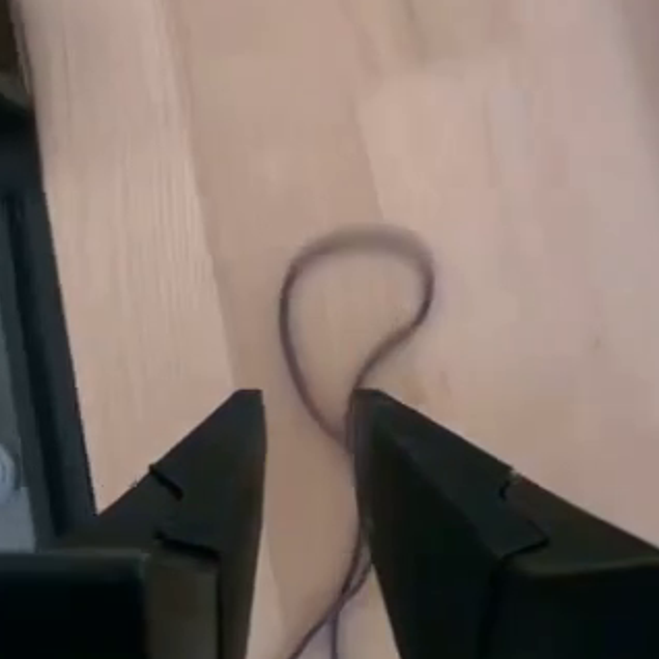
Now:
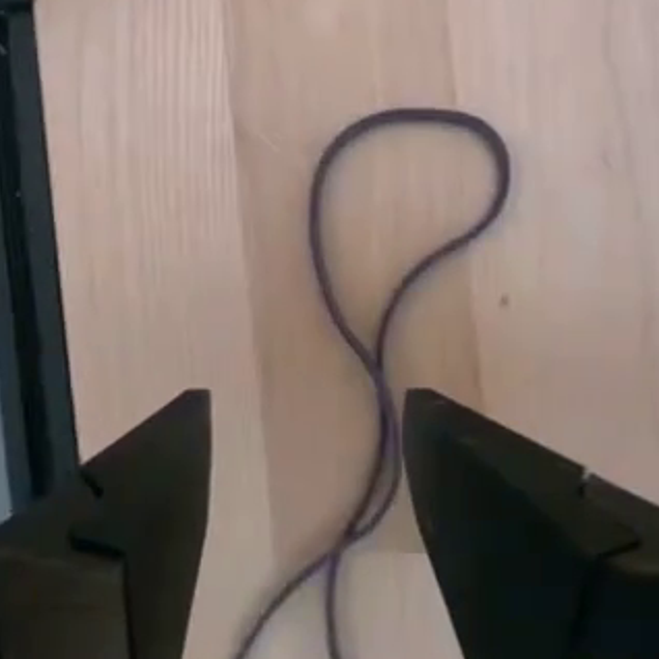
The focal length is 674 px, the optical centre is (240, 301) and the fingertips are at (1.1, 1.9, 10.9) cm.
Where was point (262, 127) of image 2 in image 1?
[234, 260]
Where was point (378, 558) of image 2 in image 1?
[366, 617]
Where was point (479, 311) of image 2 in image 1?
[424, 387]
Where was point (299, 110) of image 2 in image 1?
[263, 248]
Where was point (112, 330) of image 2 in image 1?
[124, 435]
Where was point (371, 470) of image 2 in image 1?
[354, 544]
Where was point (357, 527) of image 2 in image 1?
[350, 586]
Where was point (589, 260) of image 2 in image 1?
[505, 336]
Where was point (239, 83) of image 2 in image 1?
[213, 229]
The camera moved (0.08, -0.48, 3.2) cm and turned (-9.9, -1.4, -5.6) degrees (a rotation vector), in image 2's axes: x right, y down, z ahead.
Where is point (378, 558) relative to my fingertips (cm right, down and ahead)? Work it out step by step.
In image 1: (366, 617)
Lens distortion: small
Corrected for the turn = (366, 617) rotated by (9.9, 1.4, 5.6) degrees = (350, 496)
Parallax in y = 496 − 558 = -62 px
Pixels from centre = 496 − 301 = 195 px
Depth = (focal length × move down − pixels from centre × move ahead) ÷ parallax = (674 × (-0.48) − 195 × 3.2) ÷ (-62) = (-323.52 − 624) ÷ (-62) = -947.52 ÷ (-62) = 15.3 cm
Right of the camera = (x − centre x) × depth ÷ focal length = (378 − 240) × 15.3 ÷ 674 = 3.1 cm
Down from the camera = (y − centre y) × depth ÷ focal length = (558 − 301) × 15.3 ÷ 674 = 5.8 cm
From the fingertips = (right, down, depth) − fingertips = (3.1, 5.8, 15.3) − (1.1, 1.9, 10.9) = (2.0, 3.9, 4.4) cm
Would closing now pinch that exact spot? no
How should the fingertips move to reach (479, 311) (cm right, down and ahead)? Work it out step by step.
In image 1: (424, 387)
Lens distortion: small
Corrected for the turn = (424, 387) rotated by (9.9, 1.4, 5.6) degrees = (436, 289)
Parallax in x = 436 − 479 = -43 px
Pixels from centre = 436 − 240 = 196 px
Depth = (focal length × move right − pixels from centre × move ahead) ÷ parallax = (674 × 0.08 − 196 × 3.2) ÷ (-43) = (53.92 − 627.2) ÷ (-43) = -573.28 ÷ (-43) = 13.3 cm
Right of the camera = (x − centre x) × depth ÷ focal length = (479 − 240) × 13.3 ÷ 674 = 4.7 cm
Down from the camera = (y − centre y) × depth ÷ focal length = (311 − 301) × 13.3 ÷ 674 = 0.2 cm
From the fingertips = (right, down, depth) − fingertips = (4.7, 0.2, 13.3) − (1.1, 1.9, 10.9) = (3.6, -1.7, 2.4) cm
Would closing now pinch that exact spot? no
